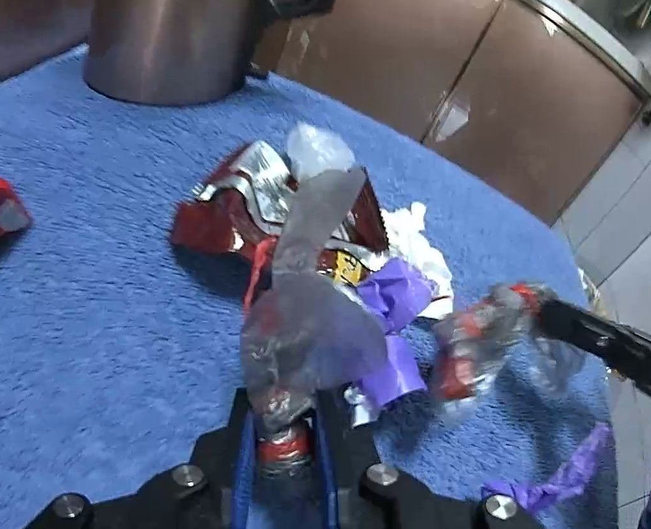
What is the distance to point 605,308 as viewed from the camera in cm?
79.4

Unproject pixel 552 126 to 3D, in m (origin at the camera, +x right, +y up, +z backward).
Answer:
(0.594, 0.365, -0.859)

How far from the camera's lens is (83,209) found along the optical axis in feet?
0.594

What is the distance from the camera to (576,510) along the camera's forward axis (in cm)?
16.8

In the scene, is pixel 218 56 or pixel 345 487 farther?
pixel 218 56

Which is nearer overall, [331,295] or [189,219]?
[331,295]

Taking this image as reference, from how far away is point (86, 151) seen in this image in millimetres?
212

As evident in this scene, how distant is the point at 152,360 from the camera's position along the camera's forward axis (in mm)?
146

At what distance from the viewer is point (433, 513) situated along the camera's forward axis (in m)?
0.063

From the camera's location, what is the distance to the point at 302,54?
3.112 ft

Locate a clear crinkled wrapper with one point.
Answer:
(310, 327)

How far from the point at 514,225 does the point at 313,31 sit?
0.805 metres

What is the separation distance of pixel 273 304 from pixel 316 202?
3.2cm

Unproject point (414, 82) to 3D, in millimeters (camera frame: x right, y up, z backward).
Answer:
(236, 467, -918)

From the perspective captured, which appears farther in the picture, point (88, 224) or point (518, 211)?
point (518, 211)

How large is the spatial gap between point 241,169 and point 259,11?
18.0cm

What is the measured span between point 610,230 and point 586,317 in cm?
87.1

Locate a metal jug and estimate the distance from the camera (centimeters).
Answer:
(176, 5), 22.7 centimeters

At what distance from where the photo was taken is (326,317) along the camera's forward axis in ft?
0.363
